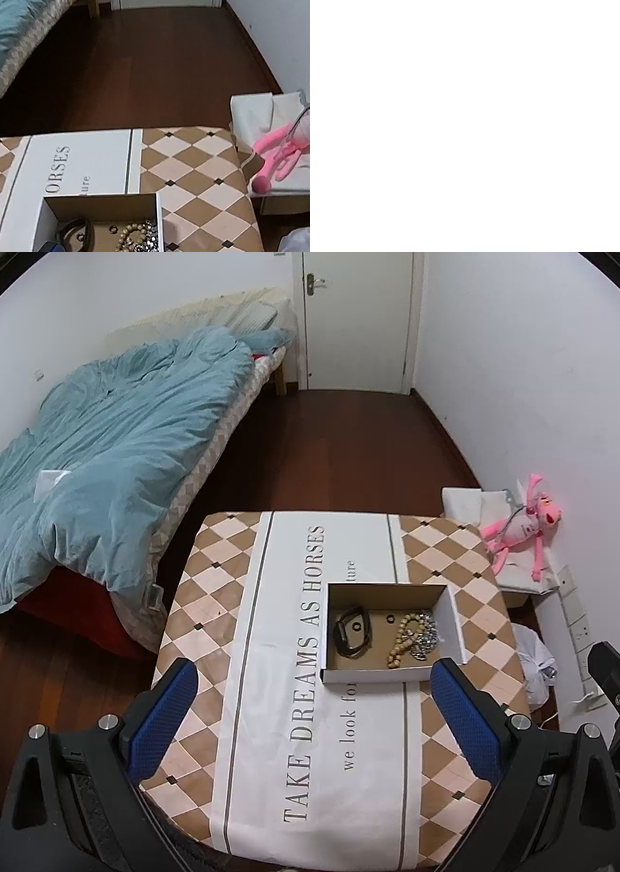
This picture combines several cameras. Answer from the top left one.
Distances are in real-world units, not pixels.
Point [157, 109] and point [132, 52] are 59 cm apart.
Seen from the camera, point [157, 109] lies at a depth of 137 cm.
Of the pair the pink plush toy near [306, 131] and point [193, 10], the one farther out is point [193, 10].
Relative to the camera, point [2, 125] sits at a depth of 135 cm.
Point [16, 17] lies at roughly 96 cm from the camera.
